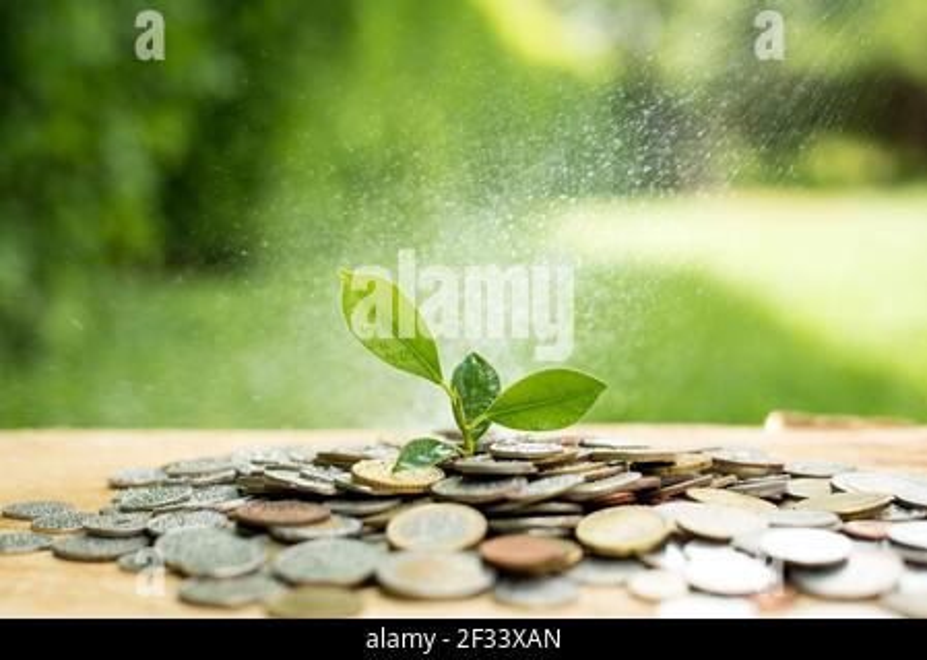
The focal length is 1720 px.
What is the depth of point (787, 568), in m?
0.363
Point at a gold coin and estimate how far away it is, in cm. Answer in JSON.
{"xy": [847, 504], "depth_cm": 39.8}
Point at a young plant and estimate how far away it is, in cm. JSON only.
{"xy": [467, 378], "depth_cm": 41.1}
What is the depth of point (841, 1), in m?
0.607
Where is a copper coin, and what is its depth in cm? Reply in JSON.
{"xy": [529, 553], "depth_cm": 35.7}
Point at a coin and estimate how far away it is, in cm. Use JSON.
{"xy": [434, 574], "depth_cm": 35.5}
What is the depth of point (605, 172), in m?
0.594
